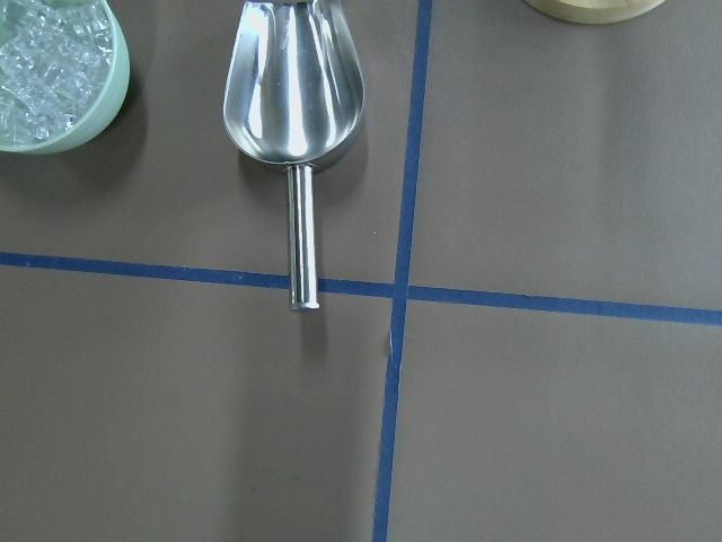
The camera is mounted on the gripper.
Prompt: Point (x=600, y=305) from point (x=137, y=381), distance, in cm? A rough figure will do. Say it as you would aloud.
Response: Thirty-four centimetres

Prompt: Say whether point (x=254, y=201) is located less than 70 centimetres from the camera that shot this.
Response: Yep

Prompt: In the actual world, point (x=254, y=201) is how far from point (x=463, y=252), in cm? A rough figure will do. Say it as you would aloud.
Response: Sixteen centimetres

Prompt: Between point (x=628, y=486) and point (x=390, y=58), what's the distance, in cm? A rough figure will do. Say it as you would aloud.
Response: Thirty-four centimetres

Prompt: point (x=390, y=58) further than 80 centimetres from cam
Response: Nope

Prompt: I want to know how far point (x=463, y=252) is from the camera. (in cm) A rough figure will do. Say it as you would aloud.
Response: Thirty-seven centimetres

